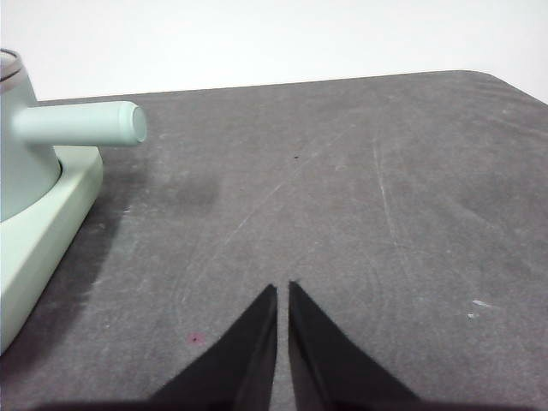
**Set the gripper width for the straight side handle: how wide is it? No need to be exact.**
3 cm.

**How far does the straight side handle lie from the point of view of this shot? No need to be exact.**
26 cm.

